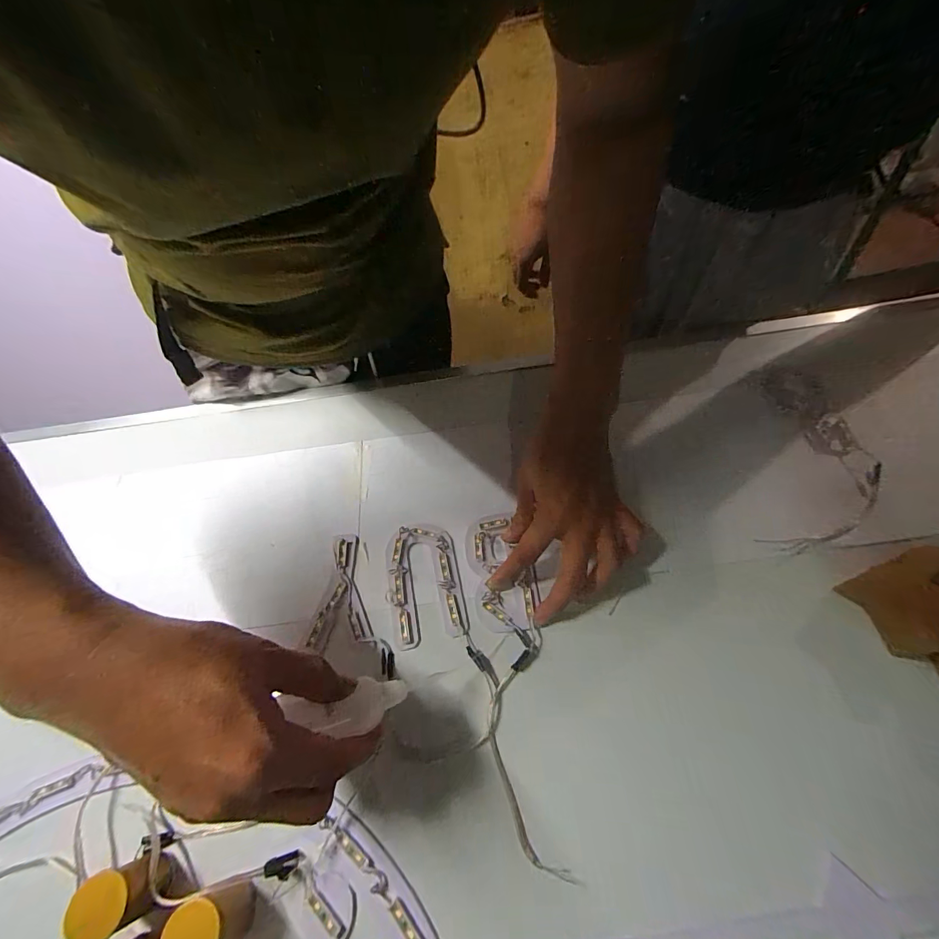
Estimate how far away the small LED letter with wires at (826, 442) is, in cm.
40.4
